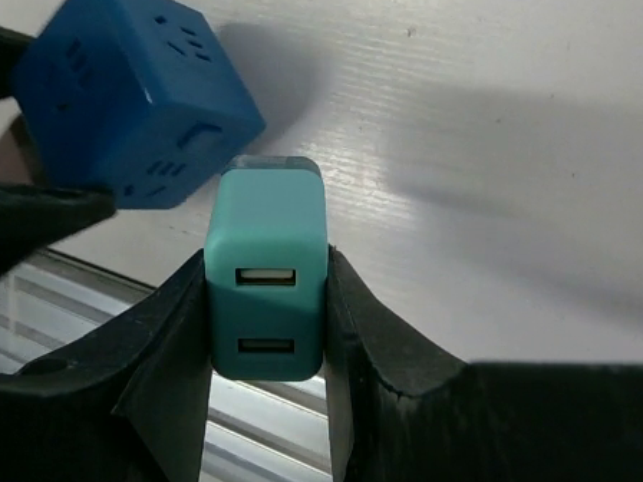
[request] Which object is smaller, the teal USB charger plug or the blue cube seen at x=137, y=104, in terms of real physical size?
[reply] The teal USB charger plug
[request] To reach the blue cube seen at x=137, y=104, does the teal USB charger plug need to go left or right, judging by the image?
[reply] Left
[request] Vertically in the frame, which direction is the blue cube seen at x=137, y=104 from the teal USB charger plug: down or up?
[reply] Up
[request] The blue cube seen at x=137, y=104 is the goal; which way does the teal USB charger plug move relative to the camera: farther or closer?
[reply] Farther
